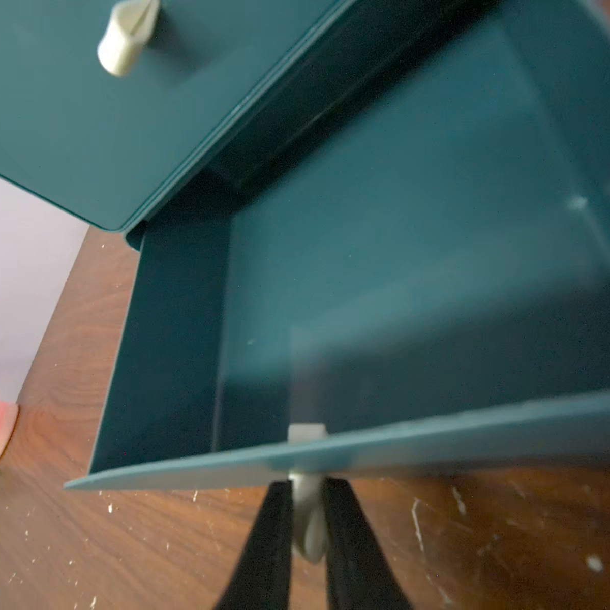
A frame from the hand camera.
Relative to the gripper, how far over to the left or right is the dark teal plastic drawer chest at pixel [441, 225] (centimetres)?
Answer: right 5.3 cm
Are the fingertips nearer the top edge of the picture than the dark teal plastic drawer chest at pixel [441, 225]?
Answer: no
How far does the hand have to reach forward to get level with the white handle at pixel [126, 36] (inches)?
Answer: about 2.0 in
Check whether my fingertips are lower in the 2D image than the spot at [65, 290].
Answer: yes
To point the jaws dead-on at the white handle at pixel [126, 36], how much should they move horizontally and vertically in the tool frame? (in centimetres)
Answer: left 4.5 cm, then up 10.8 cm
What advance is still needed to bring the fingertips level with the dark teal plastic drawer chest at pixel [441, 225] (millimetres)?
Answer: about 58 mm
